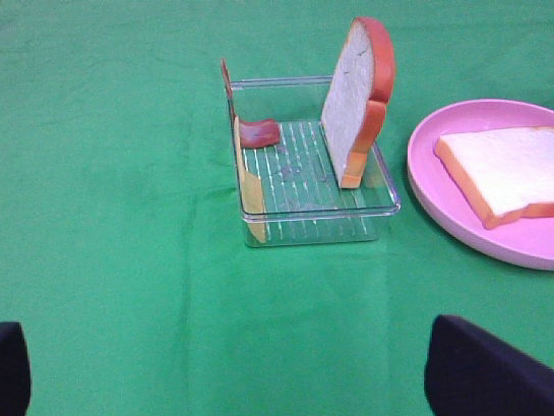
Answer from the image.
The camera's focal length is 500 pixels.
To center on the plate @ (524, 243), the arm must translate right.
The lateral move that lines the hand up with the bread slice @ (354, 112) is 12 centimeters right.
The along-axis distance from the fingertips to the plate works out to 30 centimeters.
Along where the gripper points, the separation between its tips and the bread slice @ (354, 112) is 35 centimeters.
